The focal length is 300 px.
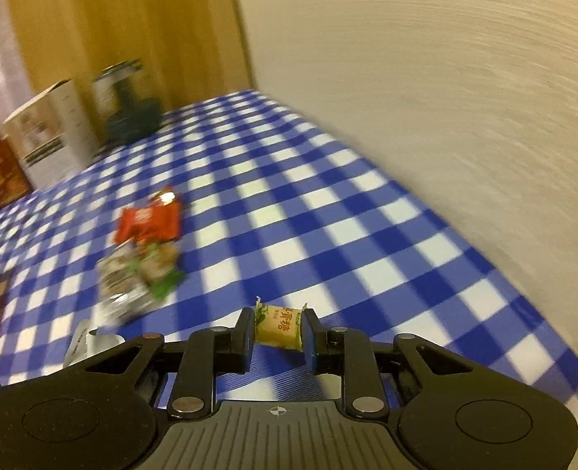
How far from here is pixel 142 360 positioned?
70 millimetres

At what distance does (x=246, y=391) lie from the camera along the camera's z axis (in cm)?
16.4

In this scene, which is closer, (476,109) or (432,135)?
(476,109)

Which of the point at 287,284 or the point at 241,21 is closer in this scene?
the point at 287,284

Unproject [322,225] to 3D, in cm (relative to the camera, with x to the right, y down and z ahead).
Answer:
(2.9, -0.8, 26.7)

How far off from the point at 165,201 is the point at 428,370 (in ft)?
0.998

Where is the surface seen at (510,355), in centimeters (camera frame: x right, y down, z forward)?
(14.0, 7.4, 14.5)

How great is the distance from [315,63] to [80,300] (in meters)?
0.398

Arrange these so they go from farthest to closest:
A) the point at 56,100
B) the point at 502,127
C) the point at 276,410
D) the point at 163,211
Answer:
the point at 56,100, the point at 163,211, the point at 502,127, the point at 276,410

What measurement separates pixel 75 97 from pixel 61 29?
0.174 meters

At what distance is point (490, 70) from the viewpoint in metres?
0.146

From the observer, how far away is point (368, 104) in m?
0.302

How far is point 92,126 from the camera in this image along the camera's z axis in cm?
57.1

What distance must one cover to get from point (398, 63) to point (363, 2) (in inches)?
2.94

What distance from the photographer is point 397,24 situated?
0.203 metres

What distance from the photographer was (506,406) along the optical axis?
0.047 metres

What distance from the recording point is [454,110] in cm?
19.4

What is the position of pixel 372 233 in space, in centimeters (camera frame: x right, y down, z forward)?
(6.9, -0.1, 24.9)

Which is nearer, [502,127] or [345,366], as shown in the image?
[345,366]

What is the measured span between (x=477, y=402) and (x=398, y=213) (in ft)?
0.740

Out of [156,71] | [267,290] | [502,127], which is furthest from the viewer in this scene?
[156,71]

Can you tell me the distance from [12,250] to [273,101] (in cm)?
54.7

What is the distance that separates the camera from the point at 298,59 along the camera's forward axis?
41.1cm
